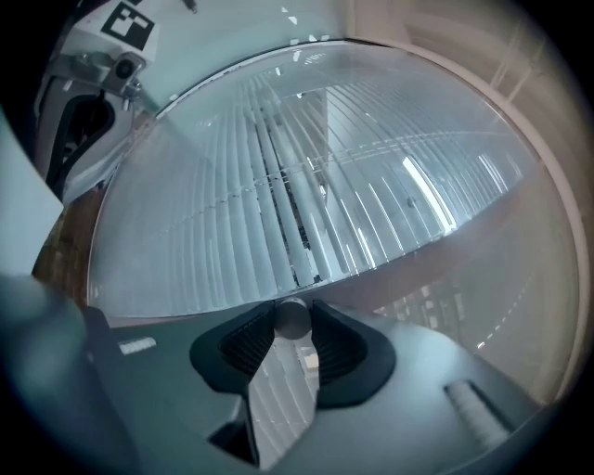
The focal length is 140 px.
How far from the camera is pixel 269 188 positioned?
15.5 centimetres

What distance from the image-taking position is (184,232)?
0.519 ft

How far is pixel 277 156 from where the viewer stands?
17.1 cm

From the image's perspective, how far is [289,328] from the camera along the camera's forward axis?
9.4 centimetres

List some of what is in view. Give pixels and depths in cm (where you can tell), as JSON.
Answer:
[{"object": "small round blind knob", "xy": [292, 319], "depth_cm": 9.5}, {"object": "slats", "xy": [278, 185]}]

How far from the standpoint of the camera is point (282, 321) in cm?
9.5

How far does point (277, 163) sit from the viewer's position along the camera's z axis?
167mm

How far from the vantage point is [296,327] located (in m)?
0.09
